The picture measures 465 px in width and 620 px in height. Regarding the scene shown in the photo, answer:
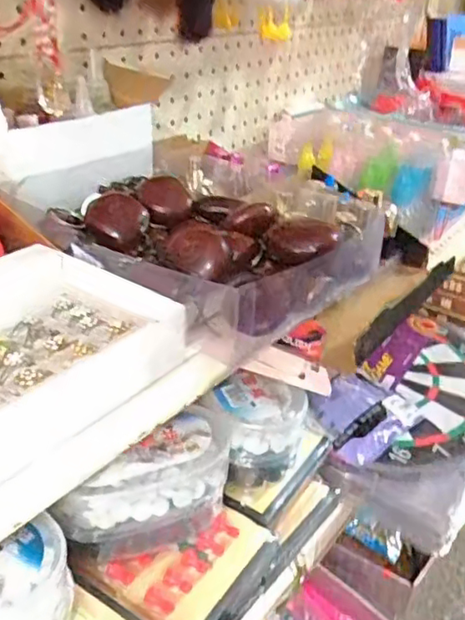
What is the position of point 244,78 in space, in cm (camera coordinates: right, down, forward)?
(1.5, -30.9, 81.6)

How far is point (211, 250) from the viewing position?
0.401 m

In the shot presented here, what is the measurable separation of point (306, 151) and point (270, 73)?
0.171 metres

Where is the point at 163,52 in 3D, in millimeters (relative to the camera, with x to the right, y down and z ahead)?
(-77, -287, 677)

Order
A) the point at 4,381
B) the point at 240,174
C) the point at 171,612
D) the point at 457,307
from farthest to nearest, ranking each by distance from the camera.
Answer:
1. the point at 457,307
2. the point at 240,174
3. the point at 171,612
4. the point at 4,381

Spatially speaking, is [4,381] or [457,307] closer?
[4,381]

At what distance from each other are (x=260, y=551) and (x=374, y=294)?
0.870ft

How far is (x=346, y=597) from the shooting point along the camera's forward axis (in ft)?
3.271

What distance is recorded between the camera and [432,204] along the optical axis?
0.721 m

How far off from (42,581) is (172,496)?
123 mm

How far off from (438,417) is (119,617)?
0.459m

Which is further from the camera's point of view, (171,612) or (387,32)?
(387,32)

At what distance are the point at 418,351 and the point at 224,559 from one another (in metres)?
0.478

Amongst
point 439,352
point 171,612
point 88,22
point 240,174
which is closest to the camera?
point 171,612

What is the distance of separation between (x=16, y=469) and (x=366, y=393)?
1.774 ft

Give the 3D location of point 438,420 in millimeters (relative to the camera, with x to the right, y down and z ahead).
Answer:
(249, 133, 740)

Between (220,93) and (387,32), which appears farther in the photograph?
(387,32)

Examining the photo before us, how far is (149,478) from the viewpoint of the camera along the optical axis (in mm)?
485

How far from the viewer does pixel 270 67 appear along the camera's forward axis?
0.835 meters

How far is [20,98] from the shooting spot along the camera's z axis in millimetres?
546

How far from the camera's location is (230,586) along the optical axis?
0.504 metres

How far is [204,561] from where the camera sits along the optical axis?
1.685 feet

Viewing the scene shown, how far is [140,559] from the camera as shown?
502 millimetres
